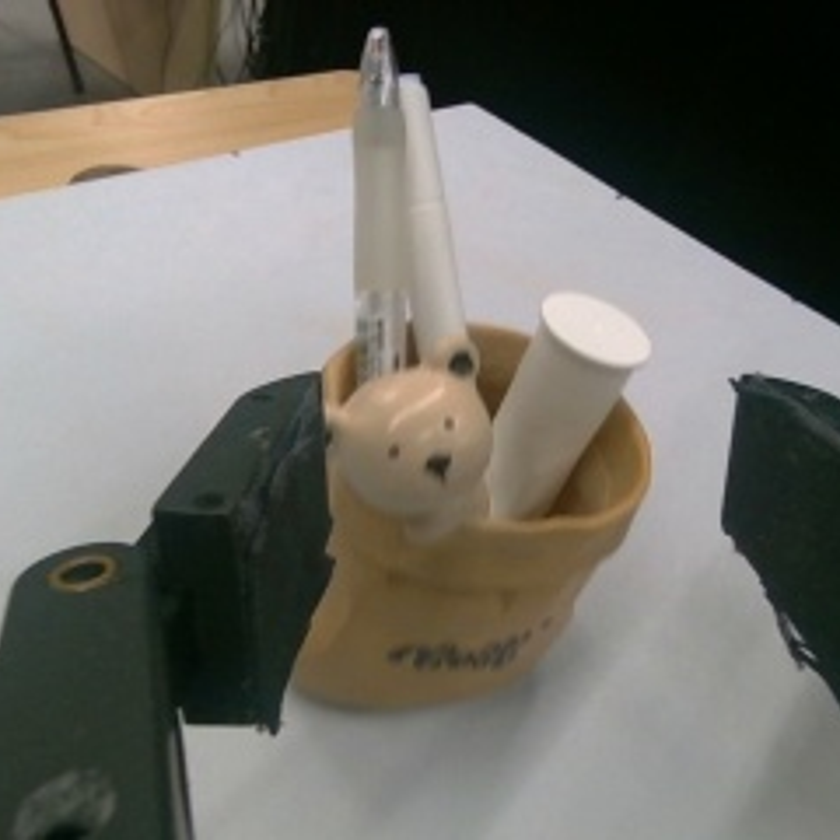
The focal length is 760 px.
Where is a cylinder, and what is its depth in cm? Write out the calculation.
Position in the image: (561, 400)
Edge pixels: (509, 392), (597, 428)
Size in the image = sqrt((597 - 509)**2 + (428 - 392)**2) = 95 px
True size ~ 2.2 cm
Depth = focal length * true size / size in the image = 760 * 2.2 / 95 = 17.6 cm
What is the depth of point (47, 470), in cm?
22.3
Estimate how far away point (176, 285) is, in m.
0.297
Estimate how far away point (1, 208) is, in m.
0.302
